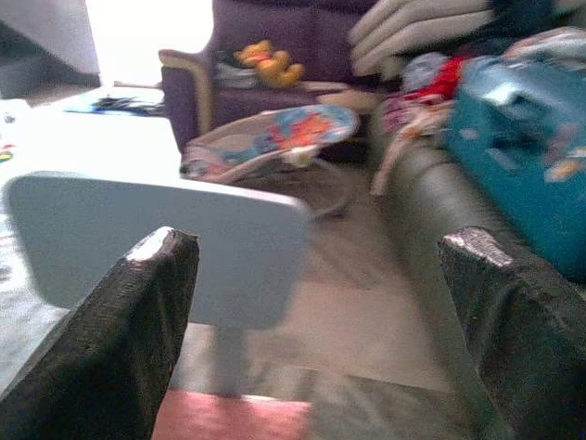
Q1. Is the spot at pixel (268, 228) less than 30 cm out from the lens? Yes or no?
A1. no

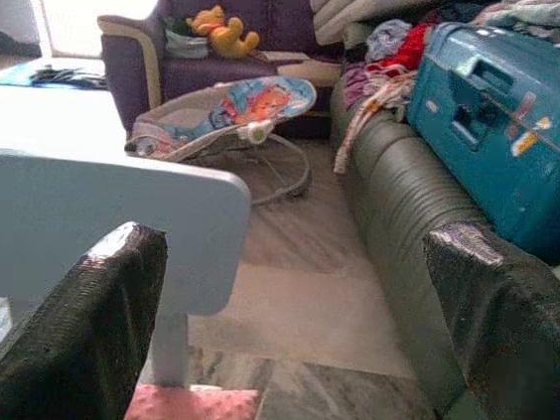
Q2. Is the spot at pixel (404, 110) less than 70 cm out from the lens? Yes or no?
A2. no

